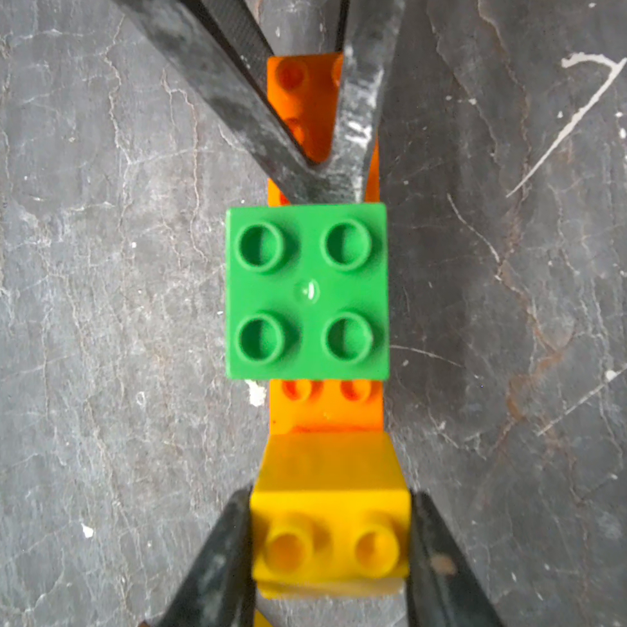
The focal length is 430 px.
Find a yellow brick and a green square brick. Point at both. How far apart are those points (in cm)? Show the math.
Yellow brick: pixel (328, 501), depth ≈ 8.1 cm
Green square brick: pixel (307, 254), depth ≈ 8.4 cm
Offset in the image plane ≈ 4.3 cm
Depth offset = 8.4 - 8.1 = 0.3 cm
Total distance = √(offset in the image plane² + depth offset²) = √(4.3² + 0.3²) = 4.3 cm
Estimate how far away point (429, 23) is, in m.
0.180
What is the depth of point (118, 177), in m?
0.186
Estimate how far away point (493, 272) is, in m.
0.174
